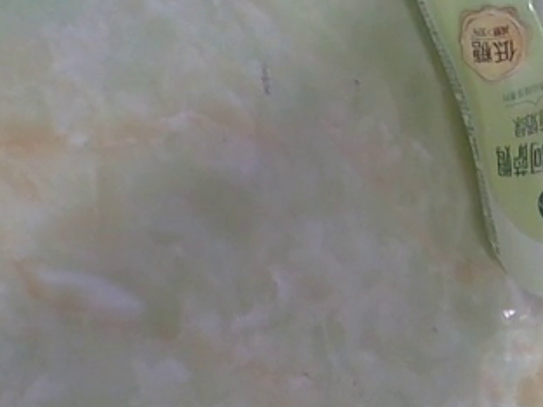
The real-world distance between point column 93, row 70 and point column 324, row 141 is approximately 8.6cm.
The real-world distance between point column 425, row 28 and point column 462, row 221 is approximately 8.2cm.
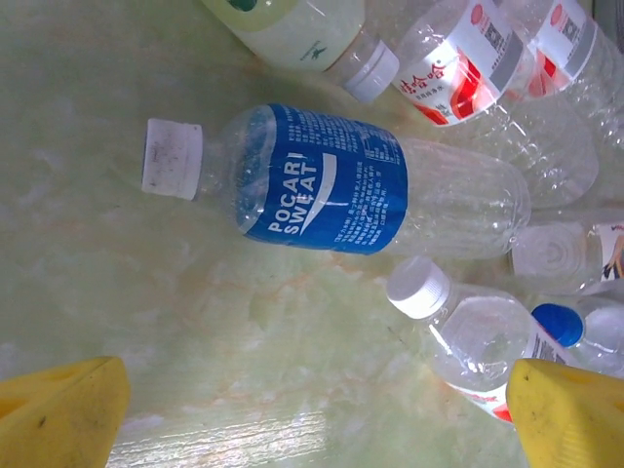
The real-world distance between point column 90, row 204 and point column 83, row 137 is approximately 3.0cm.
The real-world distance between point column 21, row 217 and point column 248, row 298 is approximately 10.6cm.
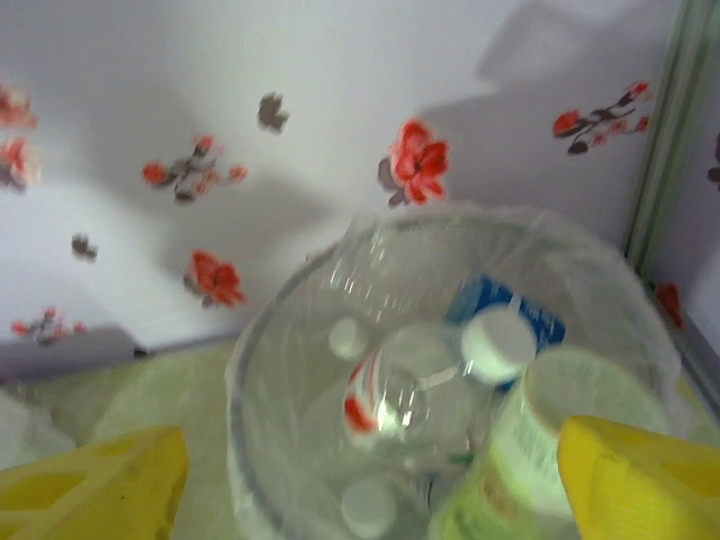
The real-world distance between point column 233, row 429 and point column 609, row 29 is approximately 48.9cm.
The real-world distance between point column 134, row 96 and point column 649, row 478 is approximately 52.1cm.
